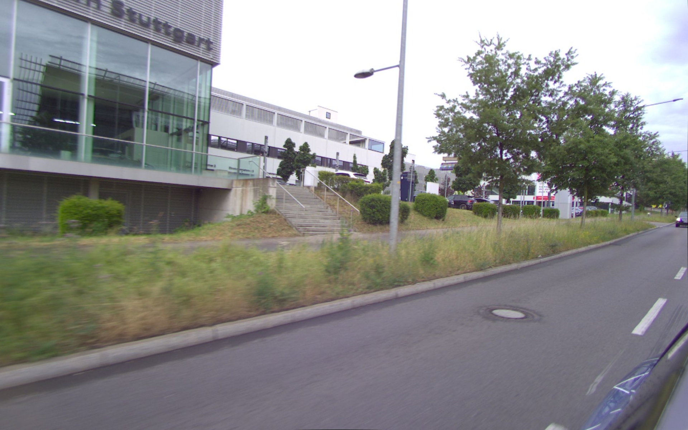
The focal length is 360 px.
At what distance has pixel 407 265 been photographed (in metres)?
7.26

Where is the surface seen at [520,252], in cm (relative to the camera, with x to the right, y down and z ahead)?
(544, 120, 1067)

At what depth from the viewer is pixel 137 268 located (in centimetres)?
547

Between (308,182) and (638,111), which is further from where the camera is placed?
(638,111)

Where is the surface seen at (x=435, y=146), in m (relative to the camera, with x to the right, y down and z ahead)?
(3.81, -2.48, 14.13)

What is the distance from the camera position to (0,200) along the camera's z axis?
1431 cm

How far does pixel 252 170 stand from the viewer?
160 ft

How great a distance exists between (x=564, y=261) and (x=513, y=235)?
1.71 meters

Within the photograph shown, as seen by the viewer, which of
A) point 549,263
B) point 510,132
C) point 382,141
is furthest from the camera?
point 382,141

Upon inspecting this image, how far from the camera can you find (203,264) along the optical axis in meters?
6.46

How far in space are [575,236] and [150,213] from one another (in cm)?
1999

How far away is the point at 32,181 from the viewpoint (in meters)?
14.9

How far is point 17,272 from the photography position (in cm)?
412

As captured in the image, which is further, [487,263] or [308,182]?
[308,182]

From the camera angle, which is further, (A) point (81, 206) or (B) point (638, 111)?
(B) point (638, 111)

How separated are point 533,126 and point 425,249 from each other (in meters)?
5.79

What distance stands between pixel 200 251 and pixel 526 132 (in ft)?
38.4

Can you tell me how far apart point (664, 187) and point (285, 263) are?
6956 centimetres

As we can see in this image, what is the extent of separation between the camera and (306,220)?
49.2ft

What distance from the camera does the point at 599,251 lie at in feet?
45.8

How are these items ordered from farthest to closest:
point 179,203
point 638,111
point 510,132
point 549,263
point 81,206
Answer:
point 638,111
point 179,203
point 510,132
point 81,206
point 549,263

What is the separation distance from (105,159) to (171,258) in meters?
10.0

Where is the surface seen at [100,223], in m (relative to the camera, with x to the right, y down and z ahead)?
(-8.01, 0.41, 11.92)
